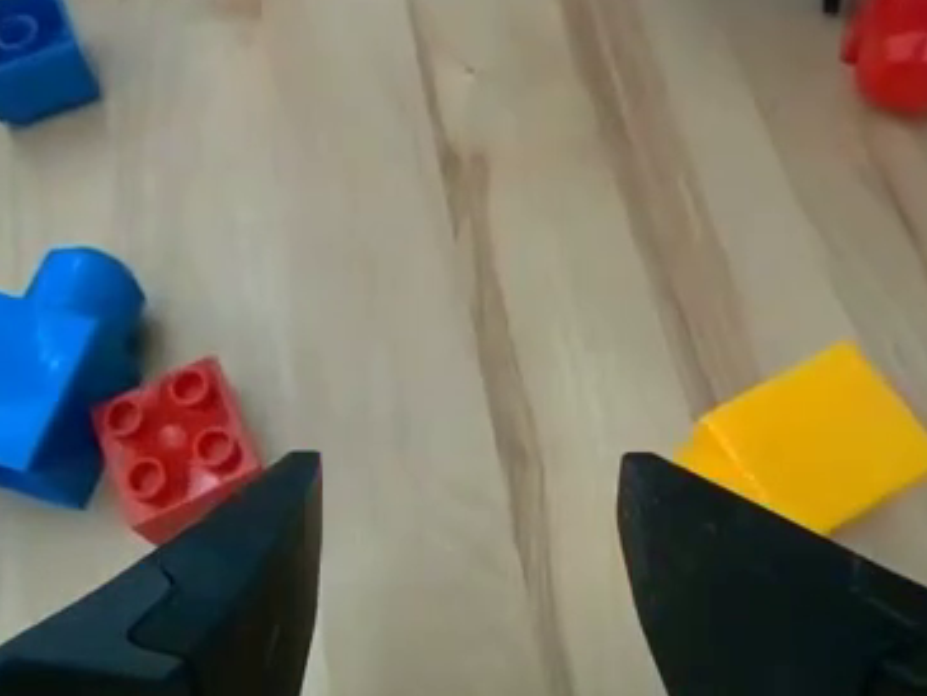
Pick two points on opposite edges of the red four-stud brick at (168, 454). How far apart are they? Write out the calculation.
True span ≈ 3.2 cm
Endpoints: (114, 482), (243, 417)
Apparent span = √((243 − 114)² + (482 − 417)²) = 144 px
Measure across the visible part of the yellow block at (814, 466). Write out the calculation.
True span ≈ 3.2 cm
Endpoints: (765, 383), (849, 525)
Apparent span = √((849 − 765)² + (525 − 383)²) = 165 px
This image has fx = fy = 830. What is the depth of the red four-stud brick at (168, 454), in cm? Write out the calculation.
Depth = focal length × true span ÷ apparent span = 830 × 3.2 ÷ 144 = 18.4 cm
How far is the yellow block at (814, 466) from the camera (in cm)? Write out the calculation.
Depth = focal length × true span ÷ apparent span = 830 × 3.2 ÷ 165 = 16.1 cm
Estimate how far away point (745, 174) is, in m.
0.232
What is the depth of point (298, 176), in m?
0.240
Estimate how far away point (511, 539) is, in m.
0.191
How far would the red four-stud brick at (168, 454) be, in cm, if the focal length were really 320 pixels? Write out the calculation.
Depth = focal length × true span ÷ apparent span = 320 × 3.2 ÷ 144 = 7.1 cm
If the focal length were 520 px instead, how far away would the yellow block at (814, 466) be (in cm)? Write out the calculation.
Depth = focal length × true span ÷ apparent span = 520 × 3.2 ÷ 165 = 10.1 cm
